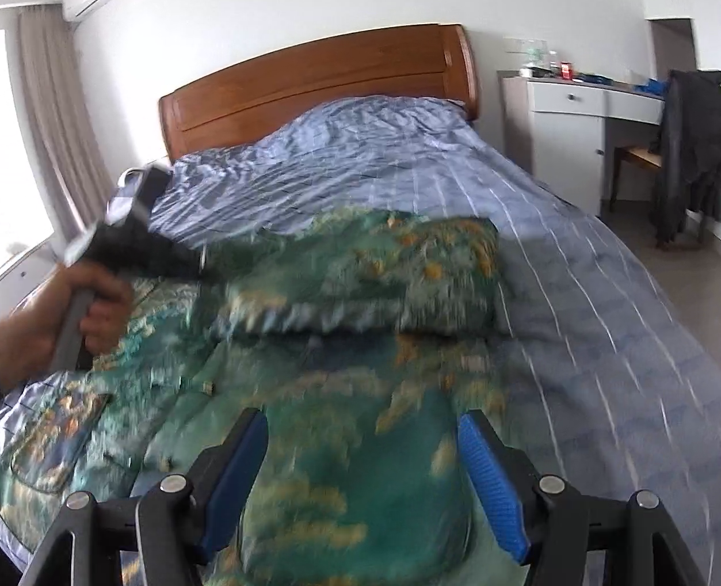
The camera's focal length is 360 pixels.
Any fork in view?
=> No
Compare the depth of the spot at (259, 94) and the blue checked cover at (569, 241). Which is farther? Tell me briefly. If something is missing from the image, reply "not visible".
=> Probably the spot at (259, 94).
Estimate how far the spot at (233, 121) lies from the spot at (338, 217) in the physical scene. (Unit: millimetres) Tell me briefly.
=> ~1635 mm
What depth would a depth sensor at the camera report for the white dresser at (558, 132), in millimetres? Tell me briefly. If something is missing from the image, reply "not visible".
=> Depth: 1369 mm.
Need depth of the spot at (234, 198) from the camera. (Unit: millimetres) Tell me briefly.
=> Around 1063 mm.
Is there a large green jacket in view?
=> Yes
Work out how far the wooden headboard at (323, 87) is from the camera's viewpoint. (Unit: millimetres) Tell me briefly. If something is missing from the image, reply "not visible".
=> 1654 mm from the camera.
